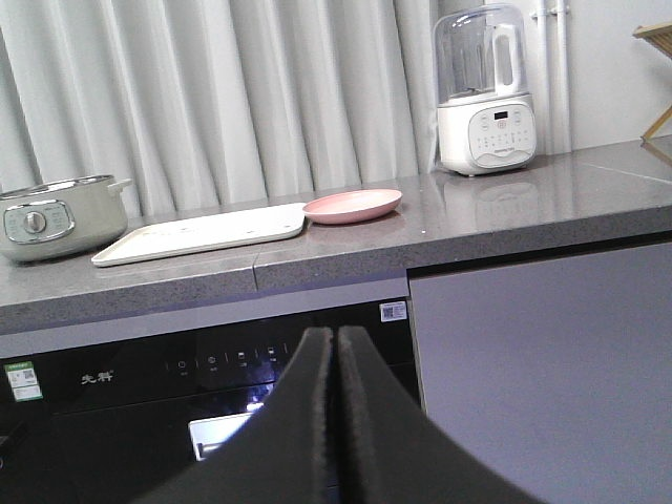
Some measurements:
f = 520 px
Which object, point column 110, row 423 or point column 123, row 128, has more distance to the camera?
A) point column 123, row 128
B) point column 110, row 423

A)

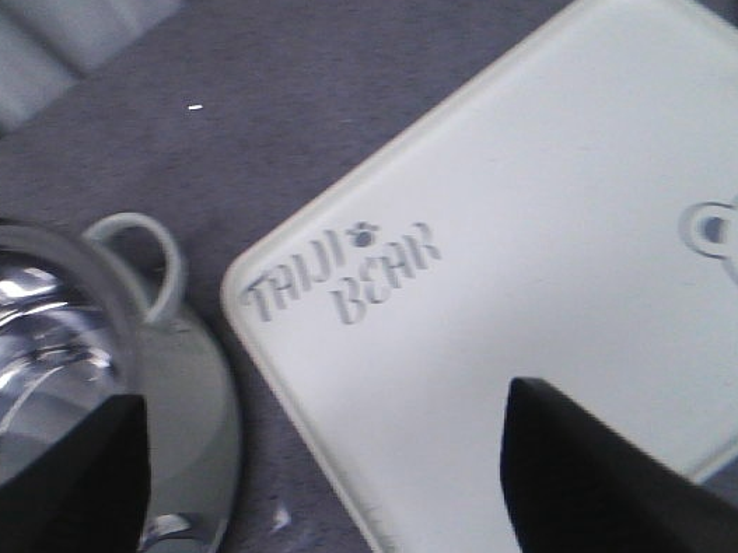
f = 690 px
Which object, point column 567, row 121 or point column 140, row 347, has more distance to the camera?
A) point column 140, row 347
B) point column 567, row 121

B)

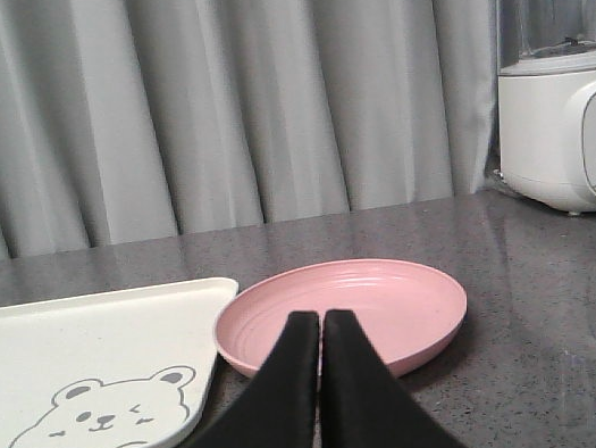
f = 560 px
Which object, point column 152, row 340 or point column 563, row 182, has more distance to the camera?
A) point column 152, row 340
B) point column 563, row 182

B)

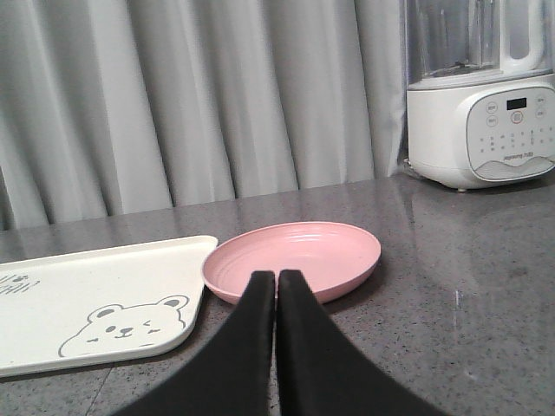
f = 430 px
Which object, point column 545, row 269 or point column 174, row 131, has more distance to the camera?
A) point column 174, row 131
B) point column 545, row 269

A)

